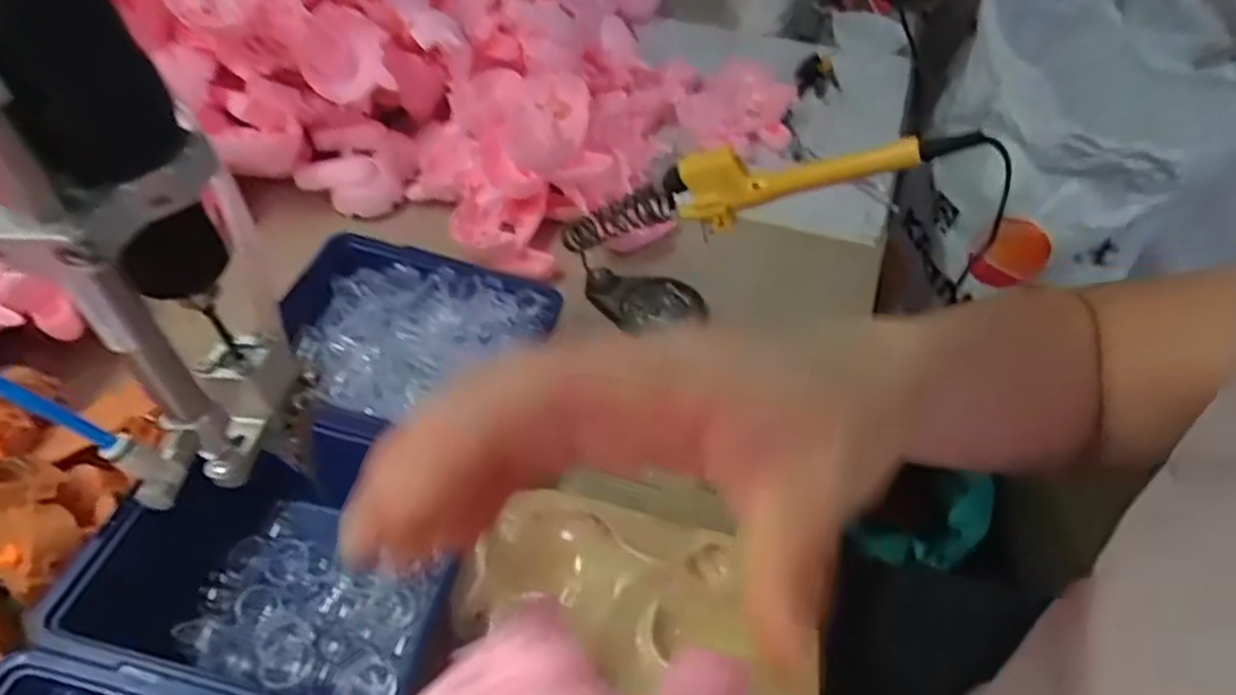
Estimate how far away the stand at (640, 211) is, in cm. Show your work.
Edges: (613, 201), (652, 329)
Actual span ~ 9.9 cm
Span in pixels = sqrt((652 - 613)**2 + (329 - 201)**2) = 134 px
Focal length ~ 720 px
Depth = focal length * actual span / span in pixels = 720 * 9.9 / 134 = 53.2 cm
